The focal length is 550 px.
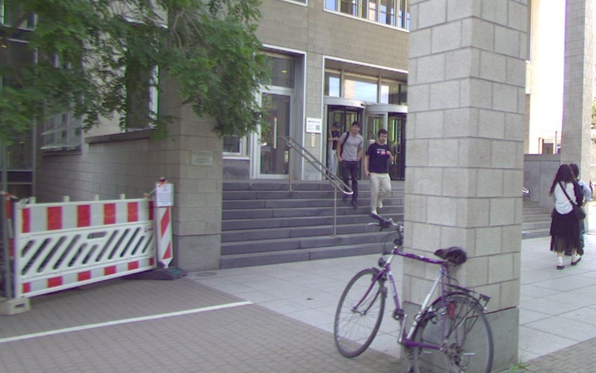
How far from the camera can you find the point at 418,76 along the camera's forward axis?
4093mm

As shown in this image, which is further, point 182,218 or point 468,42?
point 182,218

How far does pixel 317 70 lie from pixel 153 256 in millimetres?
9268

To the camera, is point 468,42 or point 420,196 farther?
point 420,196

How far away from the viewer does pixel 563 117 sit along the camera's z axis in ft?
47.4

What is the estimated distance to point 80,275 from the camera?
687cm

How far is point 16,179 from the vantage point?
1846cm

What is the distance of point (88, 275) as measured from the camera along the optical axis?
6984 mm

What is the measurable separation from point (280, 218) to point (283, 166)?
227 inches

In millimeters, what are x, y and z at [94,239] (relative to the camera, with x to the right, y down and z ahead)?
(-4155, 1061, 12315)

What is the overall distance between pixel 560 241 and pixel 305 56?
9456 mm

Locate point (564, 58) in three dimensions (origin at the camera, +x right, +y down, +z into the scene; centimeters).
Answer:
(735, -340, 1440)

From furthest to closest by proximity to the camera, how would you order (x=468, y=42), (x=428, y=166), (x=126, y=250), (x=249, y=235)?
(x=126, y=250) → (x=249, y=235) → (x=428, y=166) → (x=468, y=42)

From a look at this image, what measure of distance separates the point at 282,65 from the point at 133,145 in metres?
10.0

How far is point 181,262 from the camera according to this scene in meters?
8.32

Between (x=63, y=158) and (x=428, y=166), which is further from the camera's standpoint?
(x=63, y=158)

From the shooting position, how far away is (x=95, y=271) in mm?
7091

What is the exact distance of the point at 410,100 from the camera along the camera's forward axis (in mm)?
4170

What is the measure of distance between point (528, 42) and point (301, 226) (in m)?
6.69

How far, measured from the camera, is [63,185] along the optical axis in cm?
1499

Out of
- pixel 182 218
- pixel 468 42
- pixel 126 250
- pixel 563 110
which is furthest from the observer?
pixel 563 110

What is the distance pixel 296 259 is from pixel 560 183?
4467 millimetres

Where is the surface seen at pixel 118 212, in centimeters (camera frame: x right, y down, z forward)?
(-223, 31, 743)
